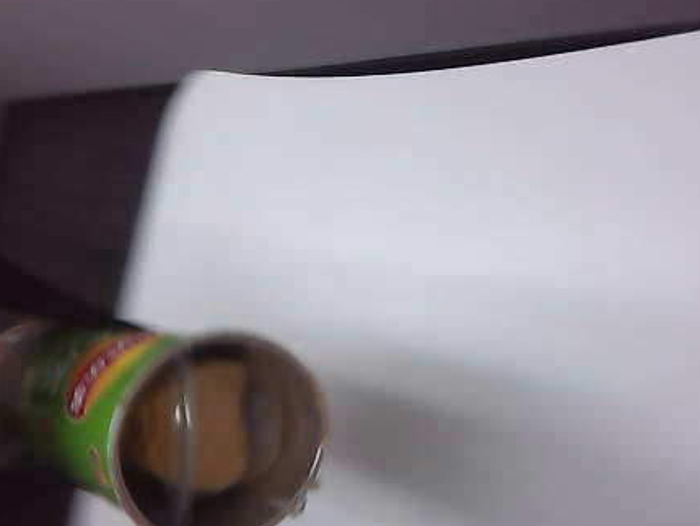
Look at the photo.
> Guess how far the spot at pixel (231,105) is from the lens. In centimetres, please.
57.2 cm
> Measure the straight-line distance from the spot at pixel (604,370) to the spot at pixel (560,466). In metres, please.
0.044 m
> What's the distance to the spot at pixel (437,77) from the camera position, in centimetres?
41.3 cm
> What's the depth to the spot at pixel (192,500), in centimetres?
22.2 cm
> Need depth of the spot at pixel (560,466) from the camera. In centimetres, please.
30.3 cm
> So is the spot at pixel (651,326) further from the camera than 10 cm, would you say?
Yes
